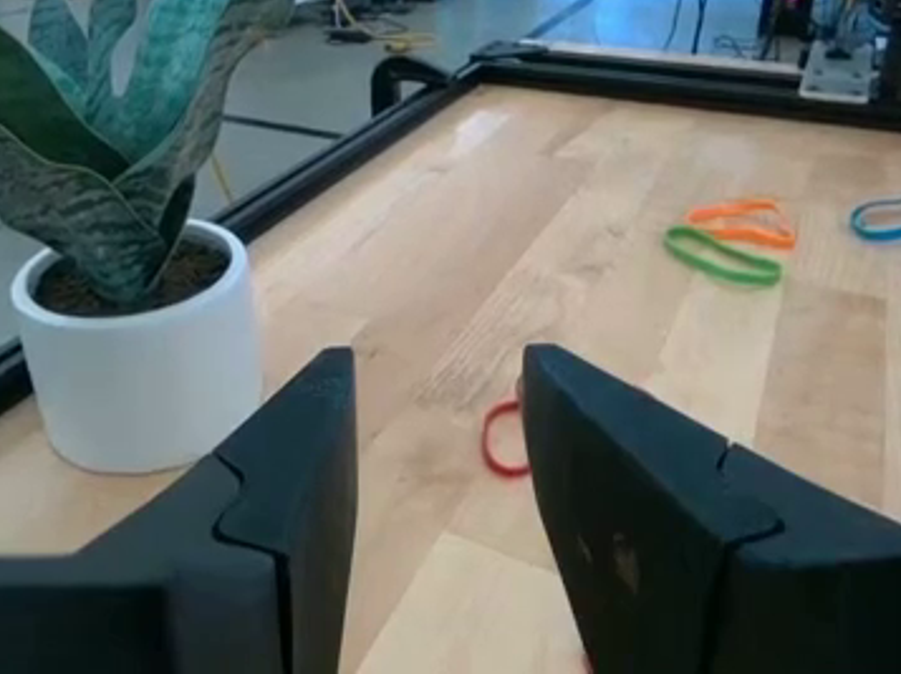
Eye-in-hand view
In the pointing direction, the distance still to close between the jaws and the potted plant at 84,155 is 176 millimetres.
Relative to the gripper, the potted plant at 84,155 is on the left.
